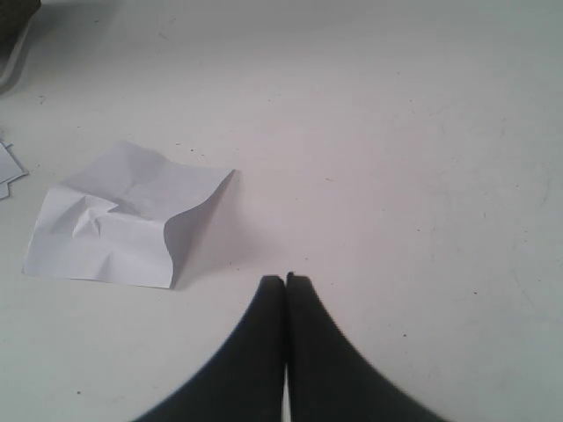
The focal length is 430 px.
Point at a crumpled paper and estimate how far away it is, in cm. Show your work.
Position in the image: (124, 224)
Endpoints: (44, 199), (193, 238)
Apparent size = √((193 - 44)² + (238 - 199)²) = 154 px
Real size ≈ 10.6 cm
Distance from the camera = focal length · real size / apparent size = 430 · 10.6 / 154 = 29.6 cm
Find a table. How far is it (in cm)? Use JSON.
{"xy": [422, 132], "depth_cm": 38.1}
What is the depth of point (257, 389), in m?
0.067
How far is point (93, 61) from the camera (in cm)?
49.9
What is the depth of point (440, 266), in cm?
27.7
